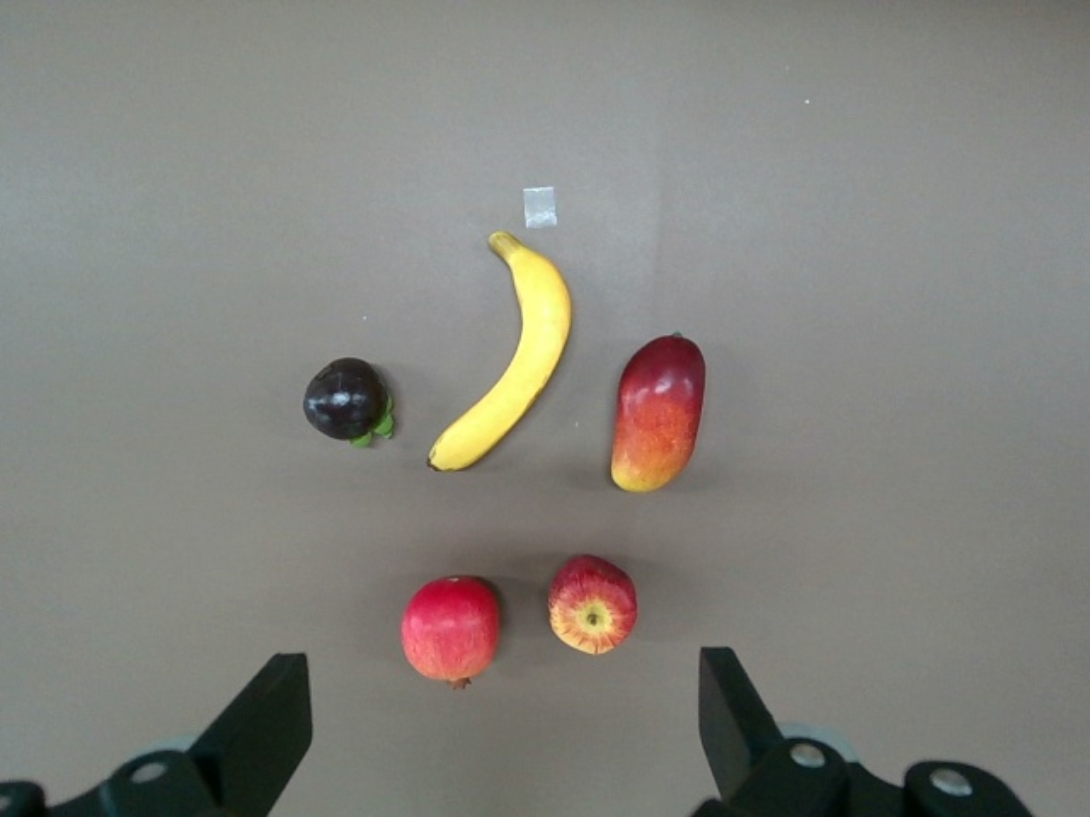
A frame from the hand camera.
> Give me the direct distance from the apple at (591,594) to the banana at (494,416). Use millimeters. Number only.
151
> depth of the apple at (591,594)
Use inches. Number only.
19
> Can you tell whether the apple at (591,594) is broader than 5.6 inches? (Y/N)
N
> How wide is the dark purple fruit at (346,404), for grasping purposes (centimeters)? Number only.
6
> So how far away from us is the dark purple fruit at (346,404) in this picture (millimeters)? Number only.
484
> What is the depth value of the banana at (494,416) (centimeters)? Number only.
50
